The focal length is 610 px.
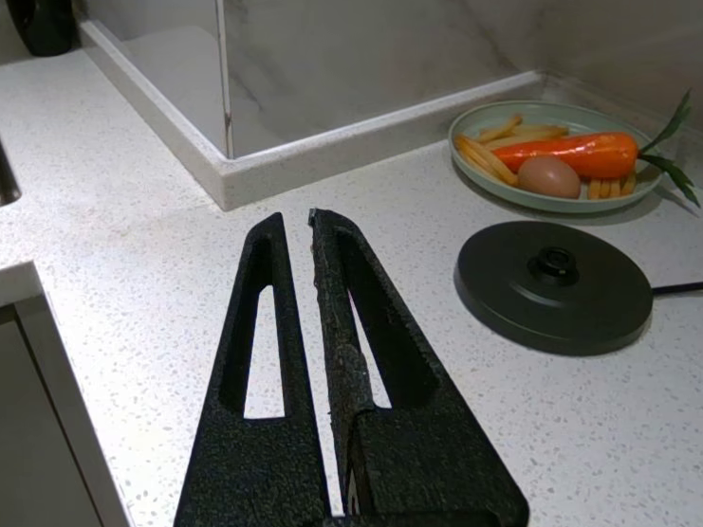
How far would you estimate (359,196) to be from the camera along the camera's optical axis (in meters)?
0.596

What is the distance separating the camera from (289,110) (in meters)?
0.569

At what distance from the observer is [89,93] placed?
0.749 meters

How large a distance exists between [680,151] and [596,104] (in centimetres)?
10.1

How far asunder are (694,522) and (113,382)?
0.358 metres

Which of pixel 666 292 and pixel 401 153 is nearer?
pixel 666 292

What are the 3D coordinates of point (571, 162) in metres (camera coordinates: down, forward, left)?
(-0.094, 0.603, -0.201)

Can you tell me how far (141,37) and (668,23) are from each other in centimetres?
54.6

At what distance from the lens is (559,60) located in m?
0.734

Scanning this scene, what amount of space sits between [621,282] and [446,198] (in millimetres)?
167

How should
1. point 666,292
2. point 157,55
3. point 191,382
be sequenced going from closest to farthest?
point 191,382
point 666,292
point 157,55

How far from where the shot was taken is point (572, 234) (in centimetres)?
54.5

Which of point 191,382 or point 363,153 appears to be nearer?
point 191,382

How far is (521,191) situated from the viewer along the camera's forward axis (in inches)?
22.37

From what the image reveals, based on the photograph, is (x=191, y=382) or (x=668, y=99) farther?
(x=668, y=99)

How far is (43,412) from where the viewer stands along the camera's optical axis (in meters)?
0.628

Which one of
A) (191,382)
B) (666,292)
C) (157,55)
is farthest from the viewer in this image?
(157,55)

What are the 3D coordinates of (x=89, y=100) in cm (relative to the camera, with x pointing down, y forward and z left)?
(-20.8, 73.5, 33.4)

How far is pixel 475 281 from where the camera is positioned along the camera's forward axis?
0.496 meters

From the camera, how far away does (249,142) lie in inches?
22.13

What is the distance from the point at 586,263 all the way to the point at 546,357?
0.105 meters

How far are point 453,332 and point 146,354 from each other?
0.226 m

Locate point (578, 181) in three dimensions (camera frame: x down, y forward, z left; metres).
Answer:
(-0.074, 0.578, -0.198)
